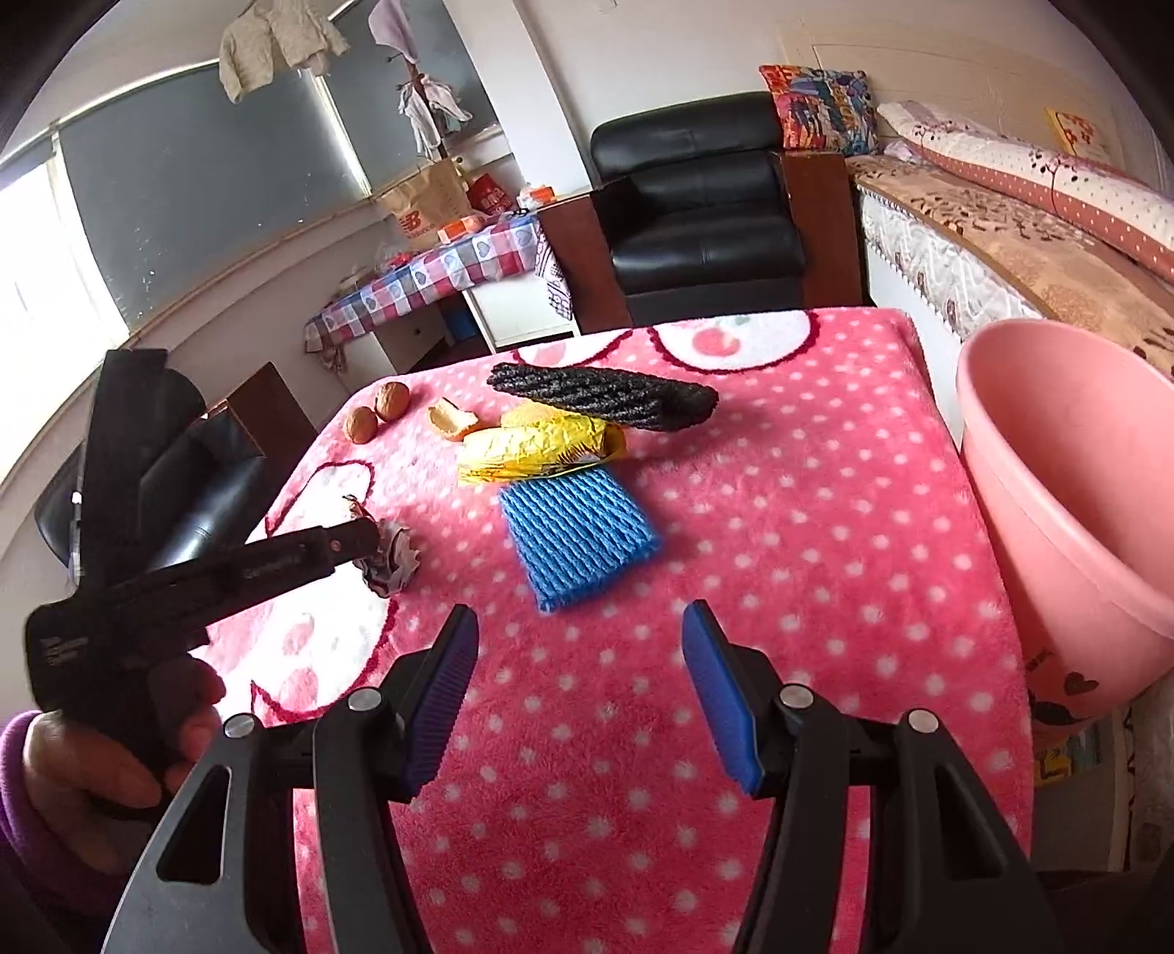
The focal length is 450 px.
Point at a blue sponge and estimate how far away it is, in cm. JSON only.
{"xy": [577, 531], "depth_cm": 20.0}
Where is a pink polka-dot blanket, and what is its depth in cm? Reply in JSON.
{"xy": [580, 816], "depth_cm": 11.7}
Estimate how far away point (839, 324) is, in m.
0.249
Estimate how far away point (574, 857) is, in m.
0.107
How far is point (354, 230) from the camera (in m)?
1.855
